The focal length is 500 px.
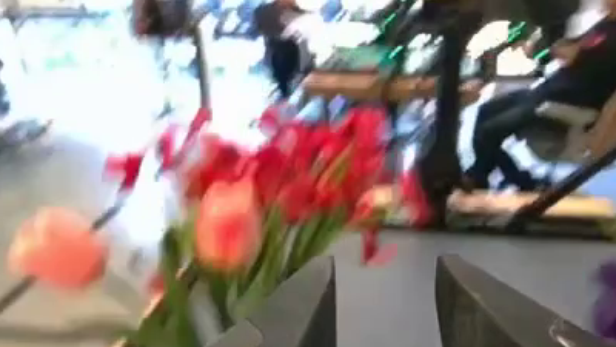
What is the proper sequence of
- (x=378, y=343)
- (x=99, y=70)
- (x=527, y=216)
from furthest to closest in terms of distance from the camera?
(x=99, y=70), (x=527, y=216), (x=378, y=343)

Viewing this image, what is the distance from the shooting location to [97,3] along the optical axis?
443.4cm

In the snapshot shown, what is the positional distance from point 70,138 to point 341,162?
167.10 inches

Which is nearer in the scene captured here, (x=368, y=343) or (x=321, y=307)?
(x=321, y=307)

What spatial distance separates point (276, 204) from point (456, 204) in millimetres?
727

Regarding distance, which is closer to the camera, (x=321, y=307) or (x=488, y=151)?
(x=321, y=307)

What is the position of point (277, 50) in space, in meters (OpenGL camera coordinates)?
(-0.231, 0.977, -4.037)

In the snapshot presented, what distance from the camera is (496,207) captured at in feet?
3.02

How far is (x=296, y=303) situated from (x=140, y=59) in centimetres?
477.6

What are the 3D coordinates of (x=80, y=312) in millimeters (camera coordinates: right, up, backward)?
(-900, -554, -2016)

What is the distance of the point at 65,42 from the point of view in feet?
15.10

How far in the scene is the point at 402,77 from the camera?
2.06m

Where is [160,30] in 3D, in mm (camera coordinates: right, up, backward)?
(-1188, 1161, -4183)

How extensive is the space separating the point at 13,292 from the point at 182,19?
2628mm

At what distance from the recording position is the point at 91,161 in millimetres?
3606

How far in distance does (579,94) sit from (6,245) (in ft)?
9.54

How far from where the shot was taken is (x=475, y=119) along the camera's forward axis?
2.63 meters

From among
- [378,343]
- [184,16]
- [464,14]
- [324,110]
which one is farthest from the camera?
[184,16]

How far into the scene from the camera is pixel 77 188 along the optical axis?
317.2 centimetres

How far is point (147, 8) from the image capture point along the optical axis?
4.14 m

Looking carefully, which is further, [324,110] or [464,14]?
[324,110]

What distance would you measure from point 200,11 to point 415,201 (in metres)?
3.66

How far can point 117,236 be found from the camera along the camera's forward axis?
2.59 m
